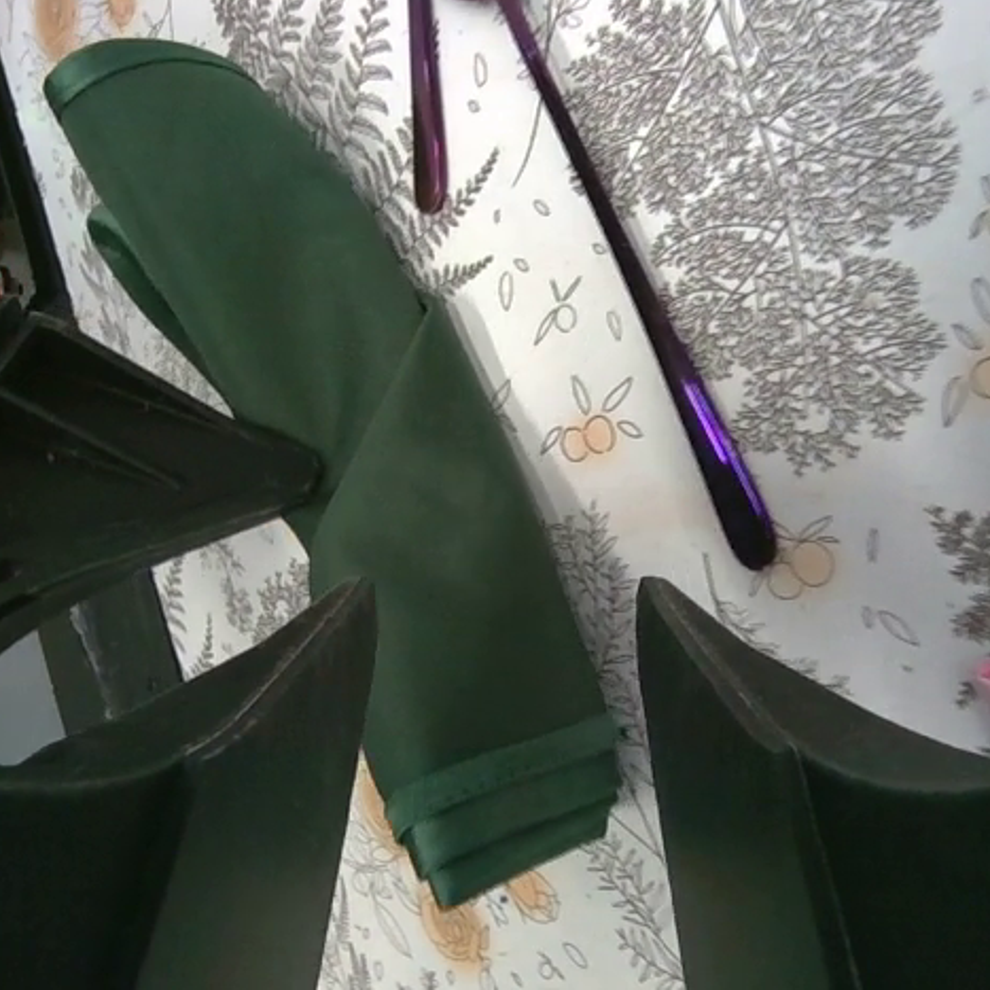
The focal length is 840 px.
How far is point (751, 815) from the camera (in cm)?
7.6
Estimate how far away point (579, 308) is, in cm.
21.3
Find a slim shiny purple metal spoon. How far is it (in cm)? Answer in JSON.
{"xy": [745, 518], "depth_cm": 19.0}
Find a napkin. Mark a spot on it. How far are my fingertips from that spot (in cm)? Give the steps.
Where the fingertips would meet: pixel (503, 597), depth ≈ 14.9 cm
Napkin: pixel (230, 227), depth ≈ 22.9 cm
Forward = object depth − fingertip depth = 22.9 − 14.9 = 8.0 cm
Right of the fingertips ≈ -7.6 cm
Down from the fingertips ≈ -9.2 cm
Total distance = √(forward² + right² + down²) = √(8.0² + (-7.6)² + (-9.2)²) = 14.4 cm
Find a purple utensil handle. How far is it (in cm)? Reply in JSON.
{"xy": [429, 115], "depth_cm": 23.3}
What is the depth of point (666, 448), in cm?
20.2
